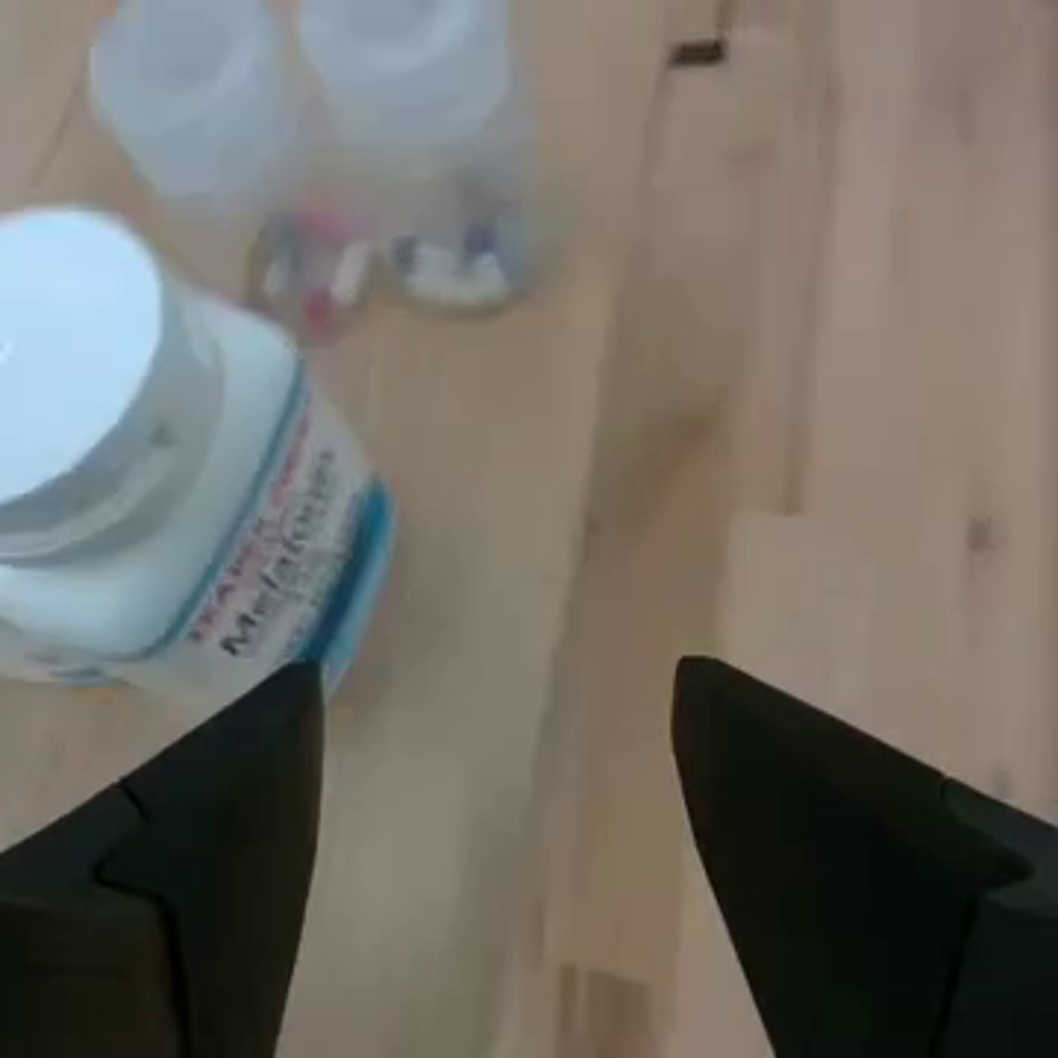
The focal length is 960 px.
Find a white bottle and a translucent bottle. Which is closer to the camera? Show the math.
White bottle: at (95, 421), depth ≈ 9.7 cm
Translucent bottle: at (186, 72), depth ≈ 15.6 cm
Compare the depths: 9.7 < 15.6
Closer to the camera: white bottle
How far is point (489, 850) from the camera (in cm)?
15.0
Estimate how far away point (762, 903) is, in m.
0.085
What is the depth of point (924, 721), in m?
0.277
